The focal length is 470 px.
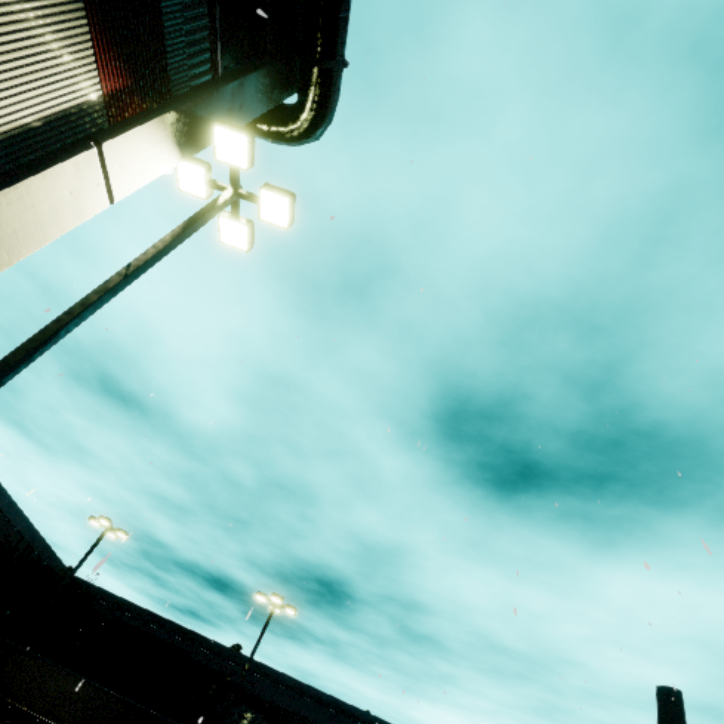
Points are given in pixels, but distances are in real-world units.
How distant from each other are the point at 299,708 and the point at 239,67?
4974 cm

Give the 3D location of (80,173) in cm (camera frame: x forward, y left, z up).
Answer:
(658, 385, 257)

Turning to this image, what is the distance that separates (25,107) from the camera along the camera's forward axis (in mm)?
5747

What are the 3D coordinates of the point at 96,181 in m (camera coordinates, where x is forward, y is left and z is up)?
(6.89, 3.80, 2.58)

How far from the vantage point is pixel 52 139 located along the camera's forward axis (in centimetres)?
623

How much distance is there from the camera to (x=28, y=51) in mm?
5546

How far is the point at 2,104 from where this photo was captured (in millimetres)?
5477

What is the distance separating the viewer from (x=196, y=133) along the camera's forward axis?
8645 mm

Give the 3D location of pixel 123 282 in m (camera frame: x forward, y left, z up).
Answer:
(7.02, 3.50, 1.17)

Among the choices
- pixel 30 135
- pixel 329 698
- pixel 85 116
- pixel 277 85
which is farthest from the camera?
pixel 329 698

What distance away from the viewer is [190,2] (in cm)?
765

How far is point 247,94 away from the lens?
9766 mm

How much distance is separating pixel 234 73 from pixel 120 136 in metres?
3.43

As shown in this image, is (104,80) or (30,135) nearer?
(30,135)

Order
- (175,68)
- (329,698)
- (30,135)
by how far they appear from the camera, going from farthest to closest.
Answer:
(329,698) → (175,68) → (30,135)

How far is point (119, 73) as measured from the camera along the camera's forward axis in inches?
270

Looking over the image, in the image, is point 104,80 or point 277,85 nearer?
point 104,80

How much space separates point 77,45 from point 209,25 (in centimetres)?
297

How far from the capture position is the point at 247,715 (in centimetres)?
4130

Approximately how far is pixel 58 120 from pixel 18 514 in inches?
1580

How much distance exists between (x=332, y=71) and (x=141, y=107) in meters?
5.01

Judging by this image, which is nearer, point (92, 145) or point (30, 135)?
point (30, 135)

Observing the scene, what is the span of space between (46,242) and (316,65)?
7146mm
